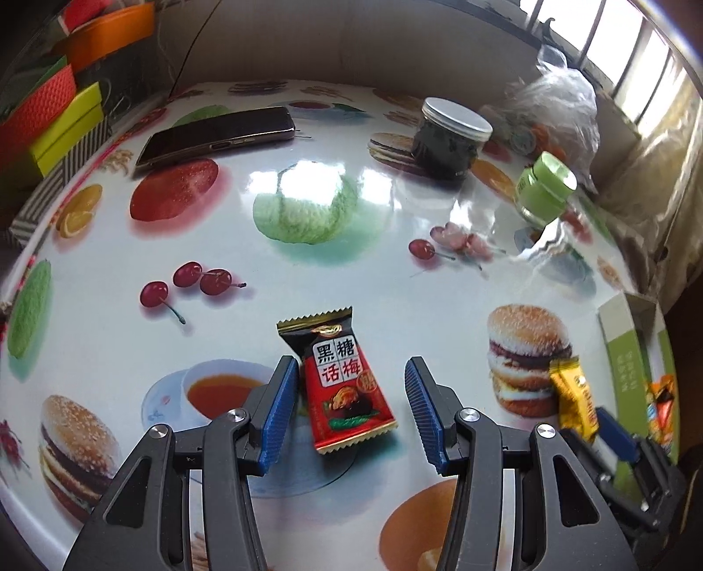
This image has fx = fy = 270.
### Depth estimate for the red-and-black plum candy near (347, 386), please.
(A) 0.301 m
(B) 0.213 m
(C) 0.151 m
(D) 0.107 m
D

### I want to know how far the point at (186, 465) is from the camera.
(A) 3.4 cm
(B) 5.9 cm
B

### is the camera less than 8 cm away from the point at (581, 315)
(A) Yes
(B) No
B

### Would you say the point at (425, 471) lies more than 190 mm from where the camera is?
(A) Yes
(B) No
B

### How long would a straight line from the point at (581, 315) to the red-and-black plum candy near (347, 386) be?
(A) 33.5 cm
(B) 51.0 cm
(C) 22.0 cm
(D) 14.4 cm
C

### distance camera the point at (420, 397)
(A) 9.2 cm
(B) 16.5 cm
A

